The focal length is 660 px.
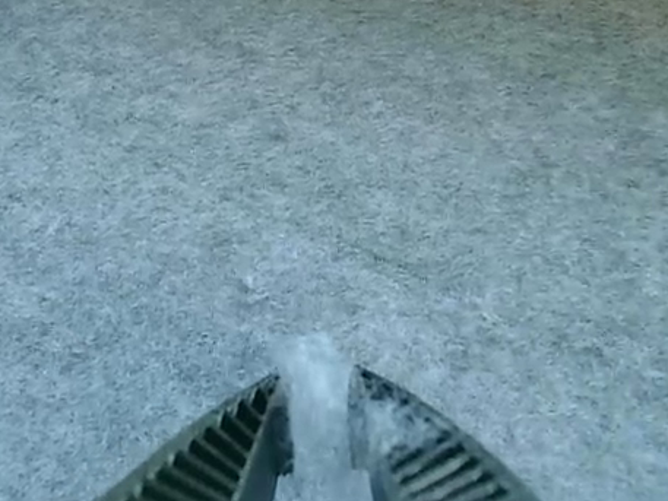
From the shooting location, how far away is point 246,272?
0.847 feet

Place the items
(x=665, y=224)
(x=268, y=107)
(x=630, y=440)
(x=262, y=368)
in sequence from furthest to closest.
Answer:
(x=268, y=107)
(x=665, y=224)
(x=262, y=368)
(x=630, y=440)

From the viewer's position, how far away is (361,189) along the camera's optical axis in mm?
284

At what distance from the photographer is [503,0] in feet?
1.22

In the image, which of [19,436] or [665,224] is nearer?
[19,436]

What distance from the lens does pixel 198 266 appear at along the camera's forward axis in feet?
0.86

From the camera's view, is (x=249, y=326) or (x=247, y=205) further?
(x=247, y=205)

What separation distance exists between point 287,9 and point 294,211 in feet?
0.52

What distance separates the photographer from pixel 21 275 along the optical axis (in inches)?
10.42

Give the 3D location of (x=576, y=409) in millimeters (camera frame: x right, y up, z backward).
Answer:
(78, -51, -212)

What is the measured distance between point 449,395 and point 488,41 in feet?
0.68

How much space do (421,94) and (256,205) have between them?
0.339 ft

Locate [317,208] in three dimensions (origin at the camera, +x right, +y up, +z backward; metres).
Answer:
(-0.007, 0.018, -0.279)

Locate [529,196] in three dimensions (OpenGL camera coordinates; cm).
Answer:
(8.1, 2.2, -27.5)

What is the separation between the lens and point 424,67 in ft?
1.11

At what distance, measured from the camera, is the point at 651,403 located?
0.21 meters

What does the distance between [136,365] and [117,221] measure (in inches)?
2.98

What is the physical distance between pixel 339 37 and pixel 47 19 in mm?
176

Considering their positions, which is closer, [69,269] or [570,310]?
[570,310]

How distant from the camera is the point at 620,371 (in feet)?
0.72

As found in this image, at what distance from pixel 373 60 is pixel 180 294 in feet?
0.55

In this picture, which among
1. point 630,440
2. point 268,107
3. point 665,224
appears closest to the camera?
point 630,440

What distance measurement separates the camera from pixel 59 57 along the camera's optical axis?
0.37 m
